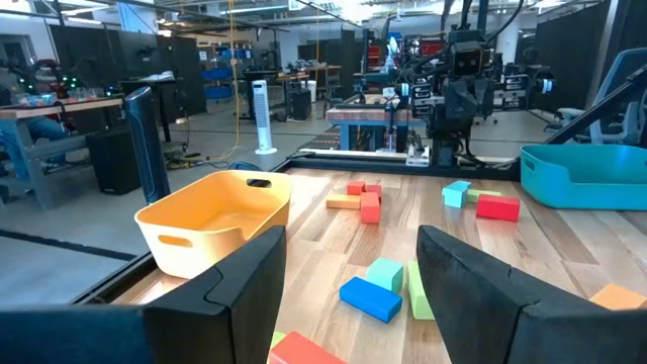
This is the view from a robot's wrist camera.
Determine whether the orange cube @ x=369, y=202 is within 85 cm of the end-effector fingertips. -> Yes.
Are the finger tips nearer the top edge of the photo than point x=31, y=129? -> No.
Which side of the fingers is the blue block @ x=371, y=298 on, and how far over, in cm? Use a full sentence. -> Relative to the jaws, the side-to-side position of the blue block @ x=371, y=298 is 3.7 cm right.
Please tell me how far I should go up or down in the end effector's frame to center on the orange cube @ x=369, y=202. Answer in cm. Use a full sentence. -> For the arm to point straight at the orange cube @ x=369, y=202, its up/down shift in the end effector's frame is 15.4 cm down.
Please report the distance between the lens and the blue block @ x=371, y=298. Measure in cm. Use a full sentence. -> As far as I can tell, the blue block @ x=371, y=298 is 33.8 cm from the camera.
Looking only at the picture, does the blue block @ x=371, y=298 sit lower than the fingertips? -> Yes.
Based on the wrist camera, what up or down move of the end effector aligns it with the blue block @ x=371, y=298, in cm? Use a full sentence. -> In the gripper's frame, the blue block @ x=371, y=298 sits relative to its pointing line, up or down, at 17.1 cm down.
